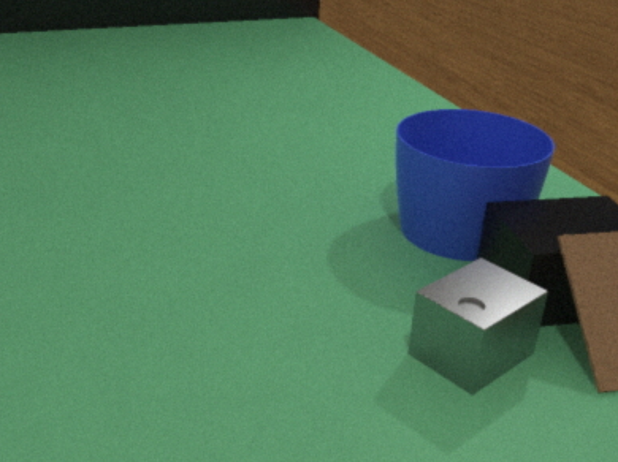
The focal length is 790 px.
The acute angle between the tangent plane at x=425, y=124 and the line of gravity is 3°.
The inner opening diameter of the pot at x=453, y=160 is 0.149 m.
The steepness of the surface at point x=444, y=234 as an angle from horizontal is 79°.
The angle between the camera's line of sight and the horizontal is 29°.
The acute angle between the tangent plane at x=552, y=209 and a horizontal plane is 0°.
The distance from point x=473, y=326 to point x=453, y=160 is 0.325 m.
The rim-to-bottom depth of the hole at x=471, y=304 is 0.003 m.
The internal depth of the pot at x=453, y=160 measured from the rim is 0.102 m.
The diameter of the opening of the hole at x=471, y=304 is 0.020 m.
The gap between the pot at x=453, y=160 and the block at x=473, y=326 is 0.086 m.
